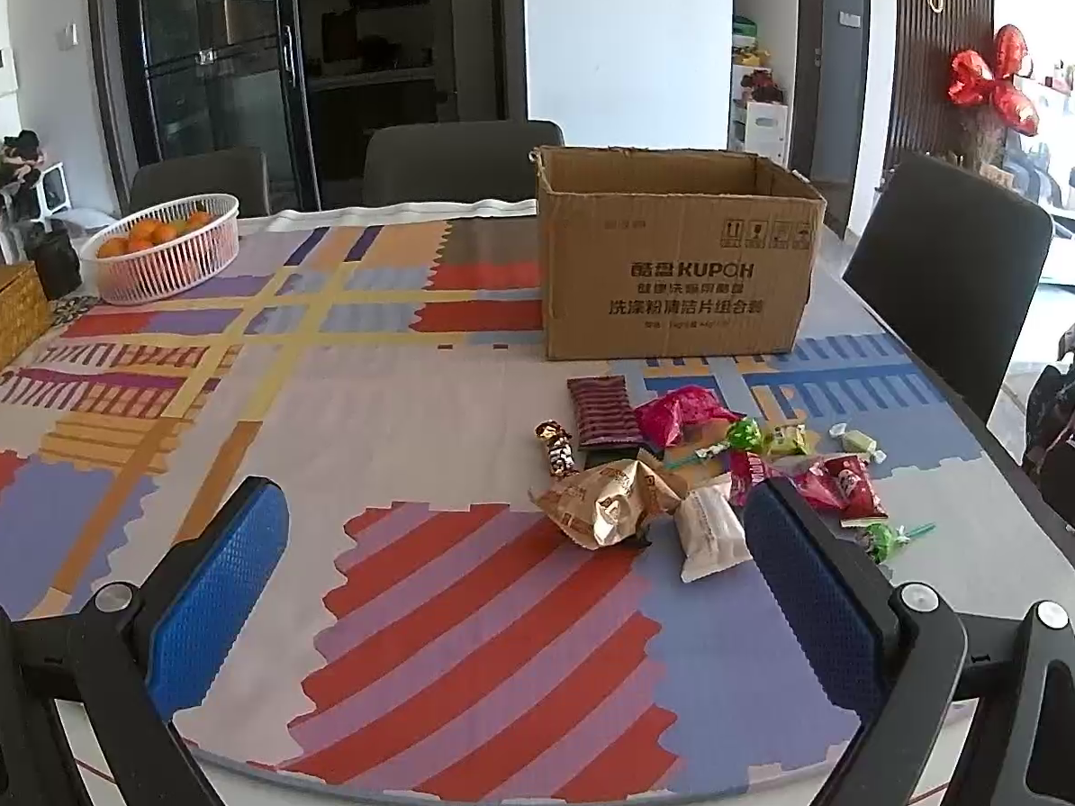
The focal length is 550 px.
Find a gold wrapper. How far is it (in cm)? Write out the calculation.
Position in the image: (600, 506)
Edge pixels: (559, 526), (663, 474)
Apparent span = √((663 − 559)² + (526 − 474)²) = 116 px
Actual span ≈ 6.3 cm
Distance from the camera = focal length × actual span ÷ apparent span = 550 × 6.3 ÷ 116 = 29.9 cm
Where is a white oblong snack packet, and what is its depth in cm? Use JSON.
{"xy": [709, 530], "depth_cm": 28.2}
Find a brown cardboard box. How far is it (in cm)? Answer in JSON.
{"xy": [669, 254], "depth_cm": 41.9}
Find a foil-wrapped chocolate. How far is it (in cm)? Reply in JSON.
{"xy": [559, 445], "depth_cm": 35.7}
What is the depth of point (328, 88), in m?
3.327
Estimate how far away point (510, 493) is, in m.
0.347
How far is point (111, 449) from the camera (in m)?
0.374
